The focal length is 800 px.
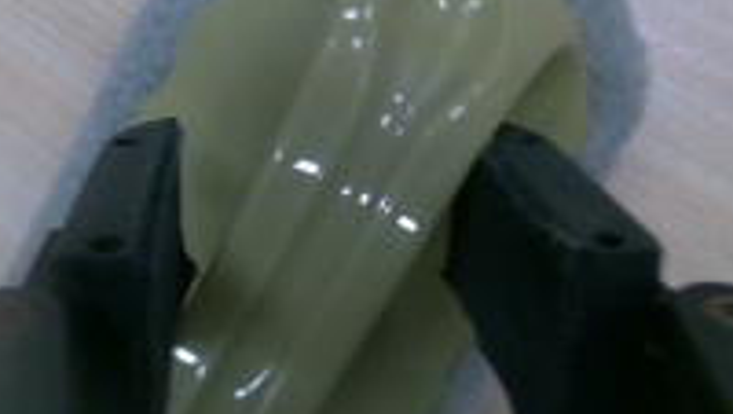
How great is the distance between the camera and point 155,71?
0.143 metres

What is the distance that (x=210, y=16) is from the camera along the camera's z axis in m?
0.122

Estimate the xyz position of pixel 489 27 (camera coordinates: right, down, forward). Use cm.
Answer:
(1.4, -2.1, 9.2)

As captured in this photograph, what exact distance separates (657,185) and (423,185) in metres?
0.077

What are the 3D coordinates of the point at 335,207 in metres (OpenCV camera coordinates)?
(-0.004, 0.000, 0.093)

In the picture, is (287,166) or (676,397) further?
(287,166)

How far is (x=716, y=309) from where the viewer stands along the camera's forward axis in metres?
0.074

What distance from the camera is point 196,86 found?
0.398ft

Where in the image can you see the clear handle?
(353, 192)

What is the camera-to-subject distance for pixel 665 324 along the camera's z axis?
0.244ft

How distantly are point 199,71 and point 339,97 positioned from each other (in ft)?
0.127

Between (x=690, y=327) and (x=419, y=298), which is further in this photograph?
(x=419, y=298)

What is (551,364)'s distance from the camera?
7.9 centimetres

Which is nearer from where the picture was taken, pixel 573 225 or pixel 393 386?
pixel 573 225

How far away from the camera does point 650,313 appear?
0.253 ft

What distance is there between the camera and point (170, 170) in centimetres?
9.1

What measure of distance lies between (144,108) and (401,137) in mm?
61
